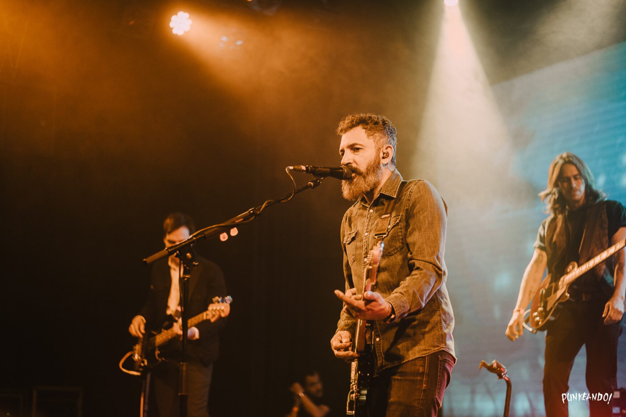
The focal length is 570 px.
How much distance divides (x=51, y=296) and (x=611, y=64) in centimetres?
557

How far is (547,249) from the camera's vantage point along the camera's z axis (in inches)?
201

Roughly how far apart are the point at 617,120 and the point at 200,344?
4.10m

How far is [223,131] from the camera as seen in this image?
6.38m

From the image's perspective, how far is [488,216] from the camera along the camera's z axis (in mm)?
5647

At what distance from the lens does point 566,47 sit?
5374 mm

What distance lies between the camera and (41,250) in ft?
18.0

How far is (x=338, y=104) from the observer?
20.8 feet

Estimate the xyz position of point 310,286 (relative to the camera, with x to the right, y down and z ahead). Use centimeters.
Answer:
(-2, 84, 610)

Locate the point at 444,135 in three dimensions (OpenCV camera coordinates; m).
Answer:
(1.43, -0.79, 6.18)

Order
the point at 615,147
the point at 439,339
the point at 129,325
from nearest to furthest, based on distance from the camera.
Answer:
the point at 439,339 → the point at 615,147 → the point at 129,325

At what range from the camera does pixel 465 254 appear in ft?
19.0

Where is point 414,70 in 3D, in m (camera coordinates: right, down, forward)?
(1.16, -1.57, 6.46)

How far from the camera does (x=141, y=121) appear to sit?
6092 mm

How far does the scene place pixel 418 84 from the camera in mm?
6430

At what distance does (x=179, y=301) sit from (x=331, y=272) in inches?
66.6

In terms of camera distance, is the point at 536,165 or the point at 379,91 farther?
the point at 379,91

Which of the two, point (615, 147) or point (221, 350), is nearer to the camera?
point (615, 147)

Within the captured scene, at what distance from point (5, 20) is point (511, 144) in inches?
193

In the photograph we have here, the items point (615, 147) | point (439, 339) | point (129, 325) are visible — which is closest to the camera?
point (439, 339)

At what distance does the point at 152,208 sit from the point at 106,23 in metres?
1.93

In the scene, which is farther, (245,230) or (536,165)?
(245,230)

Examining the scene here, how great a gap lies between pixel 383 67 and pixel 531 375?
3.56 m
